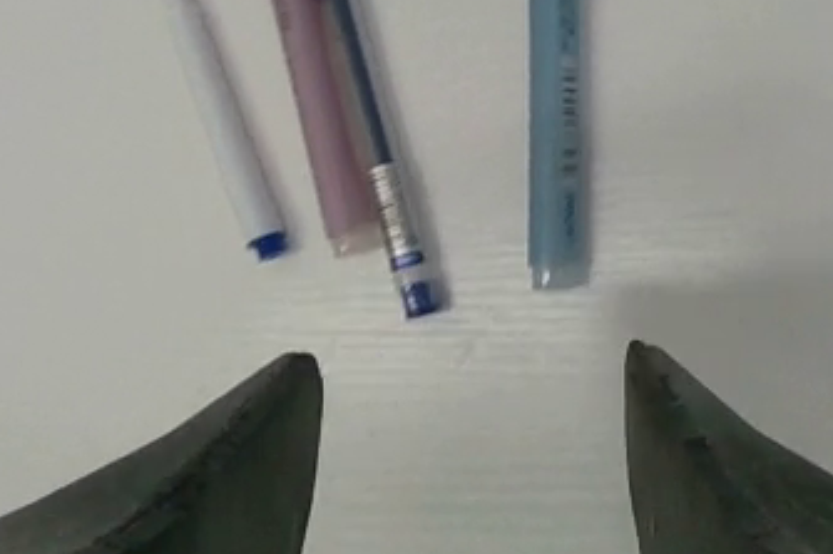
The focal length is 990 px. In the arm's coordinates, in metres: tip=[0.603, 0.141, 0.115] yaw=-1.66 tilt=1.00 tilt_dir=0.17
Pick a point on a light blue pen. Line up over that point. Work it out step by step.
Light blue pen: at (555, 65)
Going straight down, the gripper lands at: (609, 354)
Gap right in the picture ≈ -0.008 m
Gap up in the picture ≈ 0.065 m
Picture right, in the arm's axes = (cos(yaw), sin(yaw)) = (cos(-1.66), sin(-1.66)) = (-0.089, -0.996)
Picture up, in the arm's axes = (-sin(yaw), cos(yaw)) = (0.996, -0.089)
Move = gap right × picture right + gap up × picture up = -0.008 × (-0.089, -0.996) + 0.065 × (0.996, -0.089) = (0.065, 0.002) m
Target = tip + move = (0.603, 0.141) + (0.065, 0.002) = (0.668, 0.143) m
Distance to move = √(0.065² + 0.002²) = 0.065 m
Already lined up (within 0.02 m)? 0.065 ≥ 0.02, so no
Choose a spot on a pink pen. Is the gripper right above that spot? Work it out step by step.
Pink pen: at (309, 90)
Going straight down, the gripper lands at: (609, 354)
Gap right in the picture ≈ -0.071 m
Gap up in the picture ≈ 0.065 m
Picture right, in the arm's axes = (cos(yaw), sin(yaw)) = (cos(-1.66), sin(-1.66)) = (-0.089, -0.996)
Picture up, in the arm's axes = (-sin(yaw), cos(yaw)) = (0.996, -0.089)
Move = gap right × picture right + gap up × picture up = -0.071 × (-0.089, -0.996) + 0.065 × (0.996, -0.089) = (0.071, 0.065) m
Target = tip + move = (0.603, 0.141) + (0.071, 0.065) = (0.674, 0.206) m
Distance to move = √(0.071² + 0.065²) = 0.096 m
Lined up (within 0.02 m)? 0.096 ≥ 0.02, so no
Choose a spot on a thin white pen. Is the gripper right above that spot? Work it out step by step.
Thin white pen: at (220, 108)
Going straight down, the gripper lands at: (609, 354)
Gap right in the picture ≈ -0.099 m
Gap up in the picture ≈ 0.063 m
Picture right, in the arm's axes = (cos(yaw), sin(yaw)) = (cos(-1.66), sin(-1.66)) = (-0.089, -0.996)
Picture up, in the arm's axes = (-sin(yaw), cos(yaw)) = (0.996, -0.089)
Move = gap right × picture right + gap up × picture up = -0.099 × (-0.089, -0.996) + 0.063 × (0.996, -0.089) = (0.072, 0.093) m
Target = tip + move = (0.603, 0.141) + (0.072, 0.093) = (0.675, 0.234) m
Distance to move = √(0.072² + 0.093²) = 0.118 m
Lined up (within 0.02 m)? 0.118 ≥ 0.02, so no
